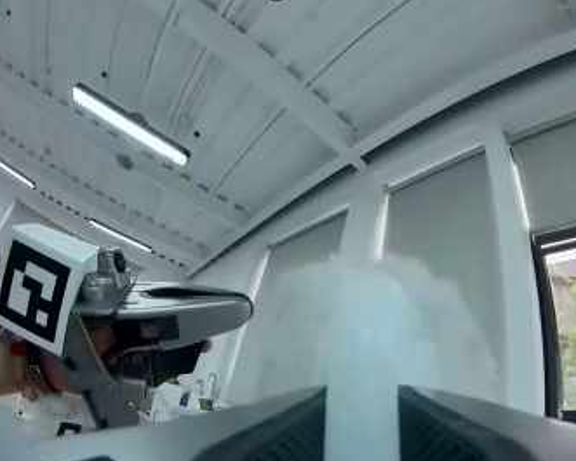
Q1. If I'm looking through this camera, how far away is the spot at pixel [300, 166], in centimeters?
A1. ~239.9 cm.

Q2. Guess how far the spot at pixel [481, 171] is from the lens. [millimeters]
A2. ~1180 mm.

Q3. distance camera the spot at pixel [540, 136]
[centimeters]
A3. ~93.8 cm.

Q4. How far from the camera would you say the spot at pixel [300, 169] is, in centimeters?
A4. ~243.1 cm.

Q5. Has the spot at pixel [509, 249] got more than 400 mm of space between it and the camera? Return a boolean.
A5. True

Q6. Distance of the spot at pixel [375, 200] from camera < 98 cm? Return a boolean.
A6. False

